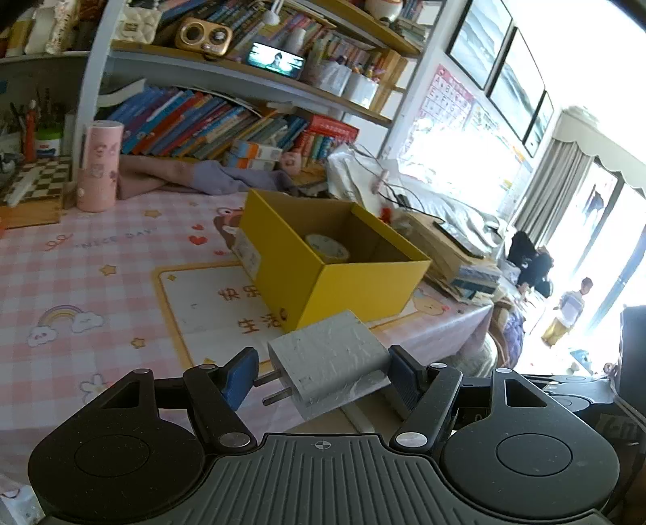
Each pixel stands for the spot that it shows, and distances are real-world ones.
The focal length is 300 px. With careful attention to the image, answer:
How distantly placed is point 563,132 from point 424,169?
262.5 centimetres

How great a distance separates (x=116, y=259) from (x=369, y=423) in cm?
110.8

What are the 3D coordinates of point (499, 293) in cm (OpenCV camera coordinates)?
(88.5, 7.7, 134.6)

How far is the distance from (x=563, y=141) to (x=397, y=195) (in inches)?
133.45

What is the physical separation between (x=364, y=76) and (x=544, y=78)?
8.059ft

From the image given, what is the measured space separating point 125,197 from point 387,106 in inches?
36.14

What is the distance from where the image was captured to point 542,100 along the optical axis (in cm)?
191.8

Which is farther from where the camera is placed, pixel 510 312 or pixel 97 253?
pixel 510 312

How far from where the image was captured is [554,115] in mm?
2248

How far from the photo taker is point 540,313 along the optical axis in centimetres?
228.1

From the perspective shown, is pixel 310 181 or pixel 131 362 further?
pixel 310 181

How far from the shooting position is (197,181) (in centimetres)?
62.2

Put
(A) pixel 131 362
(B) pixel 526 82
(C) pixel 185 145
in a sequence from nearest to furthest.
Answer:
(A) pixel 131 362 < (C) pixel 185 145 < (B) pixel 526 82

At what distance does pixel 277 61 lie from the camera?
628 mm

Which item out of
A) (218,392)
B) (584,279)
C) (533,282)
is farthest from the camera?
(584,279)

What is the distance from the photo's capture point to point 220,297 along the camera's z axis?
1.285ft

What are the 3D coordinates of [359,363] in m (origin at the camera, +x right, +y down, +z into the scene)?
(0.015, 0.037, 0.127)

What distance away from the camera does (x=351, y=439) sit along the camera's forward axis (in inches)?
2.39

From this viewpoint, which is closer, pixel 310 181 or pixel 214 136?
pixel 214 136

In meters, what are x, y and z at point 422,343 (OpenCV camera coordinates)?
(0.184, 0.122, 0.536)

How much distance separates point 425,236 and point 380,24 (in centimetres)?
66.6

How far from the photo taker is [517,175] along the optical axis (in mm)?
2478

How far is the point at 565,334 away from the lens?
2.519m
